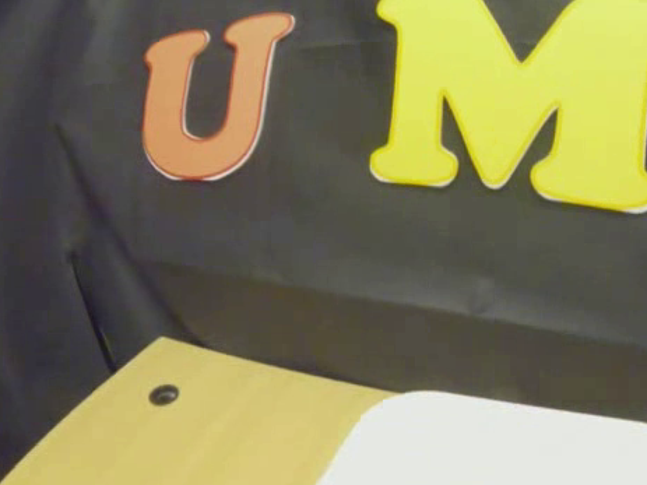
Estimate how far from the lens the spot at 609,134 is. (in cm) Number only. 40.7
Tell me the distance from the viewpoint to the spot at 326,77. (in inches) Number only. 22.6
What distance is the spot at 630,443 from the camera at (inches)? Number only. 7.0
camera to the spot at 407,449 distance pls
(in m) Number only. 0.204
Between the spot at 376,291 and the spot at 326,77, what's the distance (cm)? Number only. 34.4
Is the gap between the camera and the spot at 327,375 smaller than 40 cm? Nope
